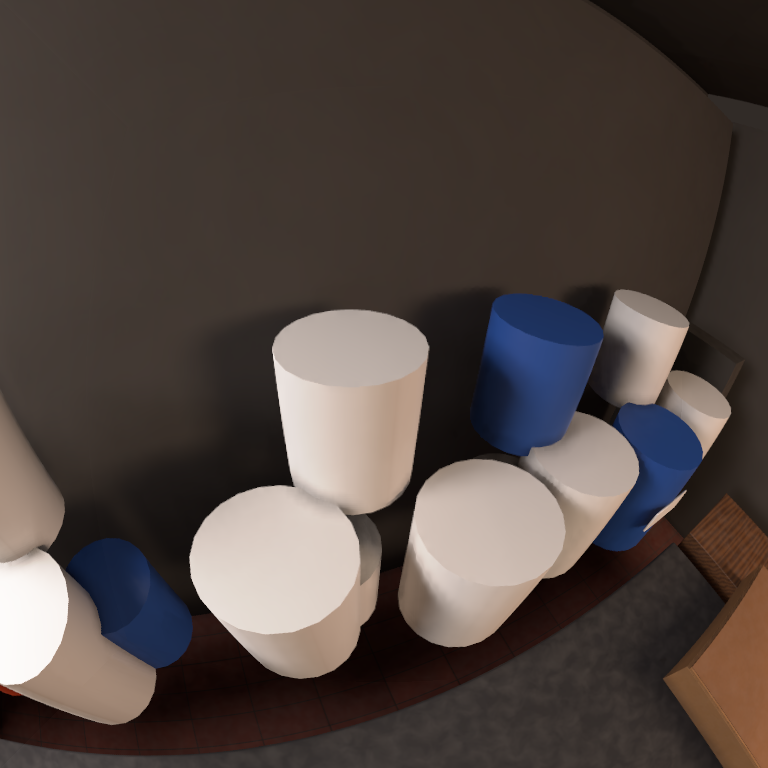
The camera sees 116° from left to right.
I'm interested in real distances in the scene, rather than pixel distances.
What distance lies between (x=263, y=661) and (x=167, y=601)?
249mm

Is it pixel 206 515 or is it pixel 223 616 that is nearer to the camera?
pixel 223 616

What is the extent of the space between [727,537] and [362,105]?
5.890 ft

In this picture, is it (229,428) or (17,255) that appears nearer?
(17,255)

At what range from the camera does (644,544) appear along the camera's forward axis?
174.4 cm

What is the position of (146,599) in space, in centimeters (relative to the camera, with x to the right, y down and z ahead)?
(-46.9, 42.6, 56.2)

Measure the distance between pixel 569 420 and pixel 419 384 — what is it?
1.445 ft

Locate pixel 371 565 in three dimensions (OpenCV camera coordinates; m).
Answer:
(-0.025, 0.360, 0.694)

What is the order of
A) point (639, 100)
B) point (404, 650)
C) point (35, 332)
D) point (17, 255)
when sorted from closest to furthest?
point (17, 255), point (35, 332), point (639, 100), point (404, 650)

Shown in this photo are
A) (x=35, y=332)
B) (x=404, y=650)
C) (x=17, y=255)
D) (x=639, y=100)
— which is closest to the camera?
(x=17, y=255)

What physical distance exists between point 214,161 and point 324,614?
787 millimetres

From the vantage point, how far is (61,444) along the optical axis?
28.32 inches

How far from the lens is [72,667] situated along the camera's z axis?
0.361 metres

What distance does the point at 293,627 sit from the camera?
473mm

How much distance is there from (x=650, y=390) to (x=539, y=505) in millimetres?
601

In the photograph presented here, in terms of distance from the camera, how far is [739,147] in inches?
39.68

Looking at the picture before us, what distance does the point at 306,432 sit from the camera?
0.589 metres

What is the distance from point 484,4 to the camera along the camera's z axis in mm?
508

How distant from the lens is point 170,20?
1.191 feet

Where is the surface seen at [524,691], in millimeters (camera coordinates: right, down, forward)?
(334, 732, 650)

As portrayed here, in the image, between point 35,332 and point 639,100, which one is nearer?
point 35,332

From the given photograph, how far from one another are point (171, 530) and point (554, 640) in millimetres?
1170

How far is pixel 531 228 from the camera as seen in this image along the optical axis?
0.897m
